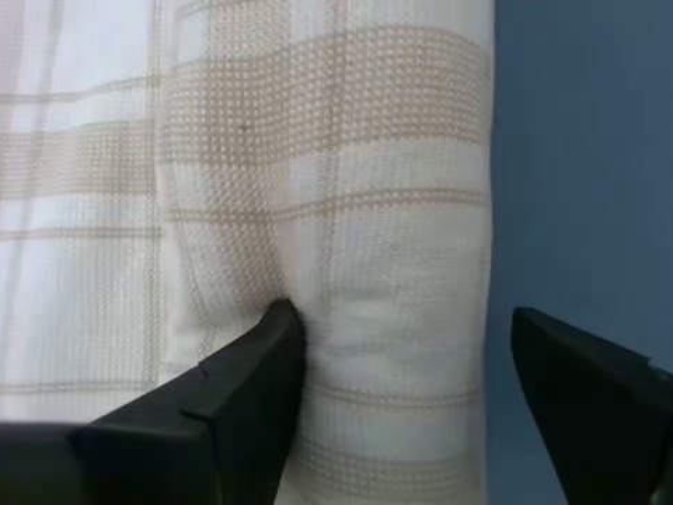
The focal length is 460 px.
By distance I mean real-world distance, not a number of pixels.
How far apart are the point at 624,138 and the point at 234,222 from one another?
0.340 ft

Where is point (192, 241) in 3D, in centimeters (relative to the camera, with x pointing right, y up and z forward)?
(-3.3, 0.2, 10.9)

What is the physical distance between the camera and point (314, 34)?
0.10 meters

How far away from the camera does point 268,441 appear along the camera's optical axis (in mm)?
78

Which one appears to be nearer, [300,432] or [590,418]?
[590,418]

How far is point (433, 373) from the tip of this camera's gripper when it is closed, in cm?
1.5

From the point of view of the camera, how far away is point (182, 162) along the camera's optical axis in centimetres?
10.6

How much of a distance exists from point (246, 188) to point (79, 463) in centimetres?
7.5

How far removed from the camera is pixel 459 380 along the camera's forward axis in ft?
0.32

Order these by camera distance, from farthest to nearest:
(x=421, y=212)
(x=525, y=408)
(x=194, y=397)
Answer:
1. (x=525, y=408)
2. (x=421, y=212)
3. (x=194, y=397)

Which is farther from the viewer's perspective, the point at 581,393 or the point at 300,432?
the point at 300,432

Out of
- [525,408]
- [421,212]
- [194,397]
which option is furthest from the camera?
[525,408]

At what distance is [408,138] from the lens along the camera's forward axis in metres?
0.09

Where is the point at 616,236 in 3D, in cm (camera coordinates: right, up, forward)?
(7.3, 0.4, 11.3)

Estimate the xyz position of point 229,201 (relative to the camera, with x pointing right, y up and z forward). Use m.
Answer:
(-0.024, 0.012, 0.106)

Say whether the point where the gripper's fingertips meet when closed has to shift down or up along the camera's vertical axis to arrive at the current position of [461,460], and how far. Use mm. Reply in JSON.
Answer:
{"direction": "down", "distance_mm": 26}

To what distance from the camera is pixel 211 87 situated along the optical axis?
0.10 metres

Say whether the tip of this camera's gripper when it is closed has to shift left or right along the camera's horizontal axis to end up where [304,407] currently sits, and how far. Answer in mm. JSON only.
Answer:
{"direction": "left", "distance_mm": 25}

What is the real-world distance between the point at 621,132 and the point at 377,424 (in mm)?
99

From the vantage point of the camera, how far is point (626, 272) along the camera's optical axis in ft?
0.37

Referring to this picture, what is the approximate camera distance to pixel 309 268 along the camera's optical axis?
0.10m

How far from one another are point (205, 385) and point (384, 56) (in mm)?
70

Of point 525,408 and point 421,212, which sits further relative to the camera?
point 525,408

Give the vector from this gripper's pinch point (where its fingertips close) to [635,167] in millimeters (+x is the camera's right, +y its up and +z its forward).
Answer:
(61, 43, 7)

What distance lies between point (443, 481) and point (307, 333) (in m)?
0.04

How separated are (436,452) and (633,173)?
88 millimetres

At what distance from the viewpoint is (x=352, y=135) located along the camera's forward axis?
0.10 metres
